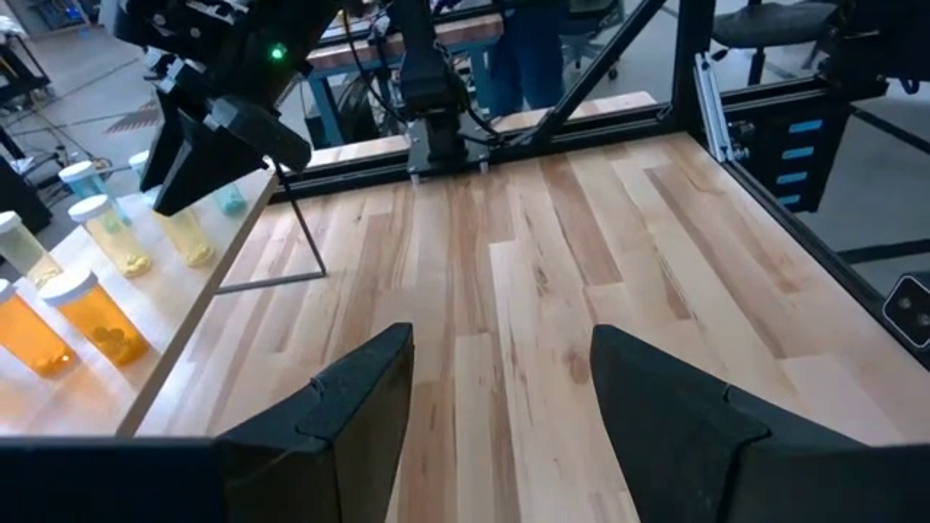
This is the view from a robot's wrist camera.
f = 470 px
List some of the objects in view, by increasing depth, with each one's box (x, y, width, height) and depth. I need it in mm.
- yellow pill bottle: [39, 270, 111, 96]; 256 mm
- yellow pill bottle: [0, 279, 77, 99]; 280 mm
- yellow pill bottle: [68, 195, 85, 82]; 353 mm
- yellow pill bottle: [144, 186, 71, 81]; 384 mm

